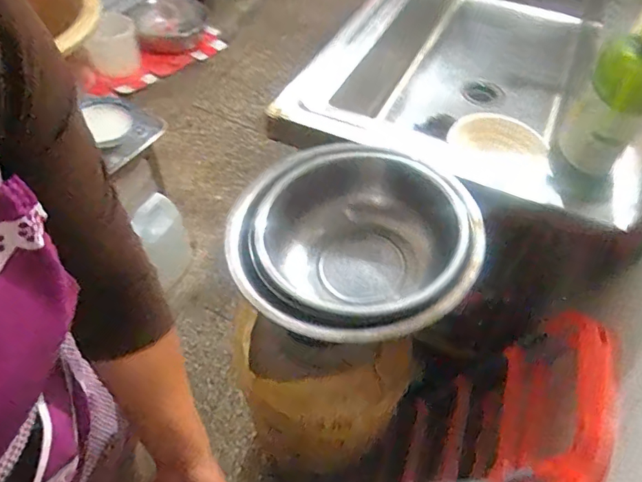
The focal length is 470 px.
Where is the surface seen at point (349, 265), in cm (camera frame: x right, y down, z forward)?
(4.1, 3.5, 67.2)

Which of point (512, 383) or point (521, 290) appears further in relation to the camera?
point (512, 383)

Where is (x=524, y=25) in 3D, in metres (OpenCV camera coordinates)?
(0.581, -0.613, 1.308)

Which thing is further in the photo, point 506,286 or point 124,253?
point 506,286

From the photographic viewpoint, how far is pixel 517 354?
0.845m

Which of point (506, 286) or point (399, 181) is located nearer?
point (399, 181)

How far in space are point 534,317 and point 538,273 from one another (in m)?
0.087

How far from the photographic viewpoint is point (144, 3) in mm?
2279

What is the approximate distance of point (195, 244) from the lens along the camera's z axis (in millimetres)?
1578

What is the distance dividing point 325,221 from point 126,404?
34.6cm

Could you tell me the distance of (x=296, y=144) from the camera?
2.539ft

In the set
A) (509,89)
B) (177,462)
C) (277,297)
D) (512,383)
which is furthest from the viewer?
(509,89)

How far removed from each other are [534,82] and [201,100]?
139.3cm

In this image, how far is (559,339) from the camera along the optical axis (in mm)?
774

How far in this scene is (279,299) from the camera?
551mm

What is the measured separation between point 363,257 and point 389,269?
0.145 ft

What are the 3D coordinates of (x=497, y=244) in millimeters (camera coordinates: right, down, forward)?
(291, 5, 756)

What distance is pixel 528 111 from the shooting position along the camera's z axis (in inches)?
49.46

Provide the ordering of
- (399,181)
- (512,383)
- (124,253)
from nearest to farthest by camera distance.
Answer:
(124,253), (399,181), (512,383)

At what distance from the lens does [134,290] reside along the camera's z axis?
43.6cm

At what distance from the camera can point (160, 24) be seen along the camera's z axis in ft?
7.515

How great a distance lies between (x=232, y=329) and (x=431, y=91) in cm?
89.5

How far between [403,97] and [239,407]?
0.934m
